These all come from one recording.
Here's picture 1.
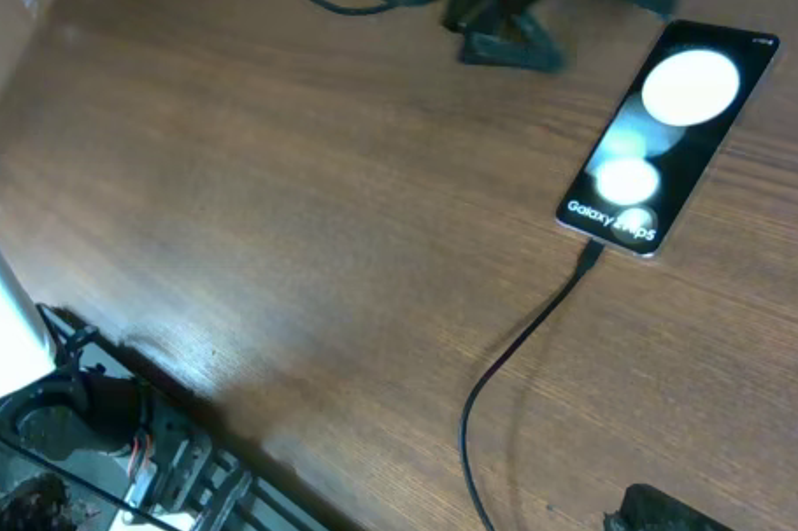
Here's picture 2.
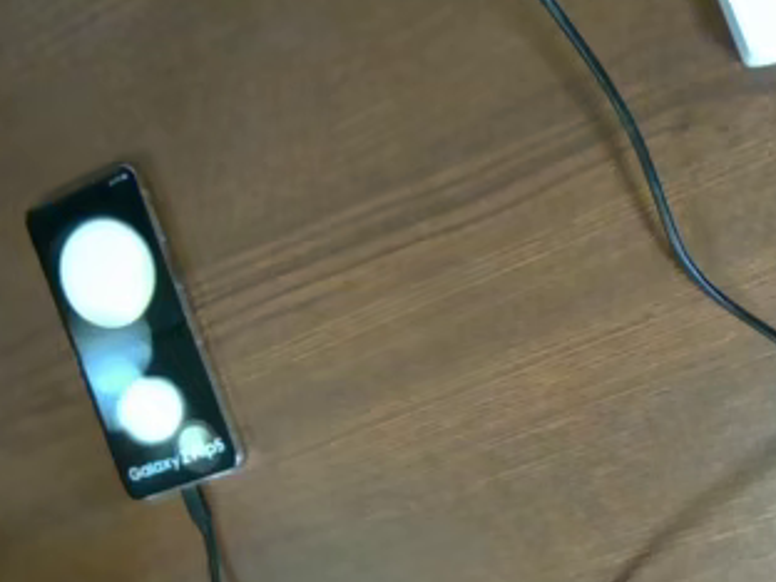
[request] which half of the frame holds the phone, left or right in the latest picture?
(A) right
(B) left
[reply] B
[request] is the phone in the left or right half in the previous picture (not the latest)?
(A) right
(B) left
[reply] A
